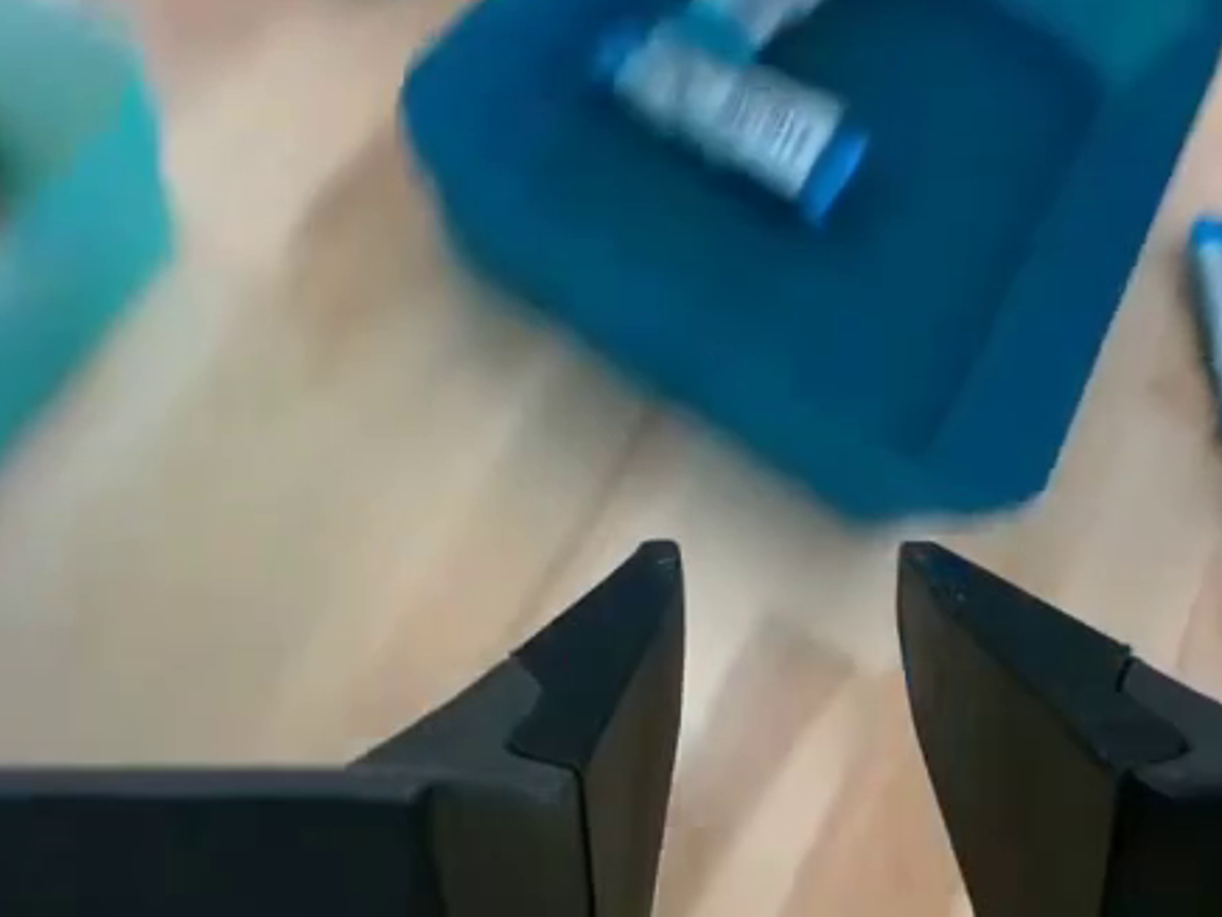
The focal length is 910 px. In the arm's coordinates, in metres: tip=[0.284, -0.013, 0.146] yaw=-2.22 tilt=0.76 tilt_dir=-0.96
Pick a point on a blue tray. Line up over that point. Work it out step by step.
Blue tray: at (881, 340)
Going straight down, the gripper lands at: (591, 683)
Gap right in the picture ~ 0.090 m
Gap up in the picture ~ 0.113 m
Picture right, in the arm's axes = (cos(yaw), sin(yaw)) = (cos(-2.22), sin(-2.22)) = (-0.605, -0.797)
Picture up, in the arm's axes = (-sin(yaw), cos(yaw)) = (0.797, -0.605)
Move = gap right * picture right + gap up * picture up = 0.090 * (-0.605, -0.797) + 0.113 * (0.797, -0.605) = (0.036, -0.140) m
New position = tip + move = (0.284, -0.013) + (0.036, -0.140) = (0.320, -0.153) m
Distance to move = sqrt(0.036**2 + (-0.140)**2) = 0.145 m
Lined up before moving (within 0.02 m)? 0.145 >= 0.02, so no
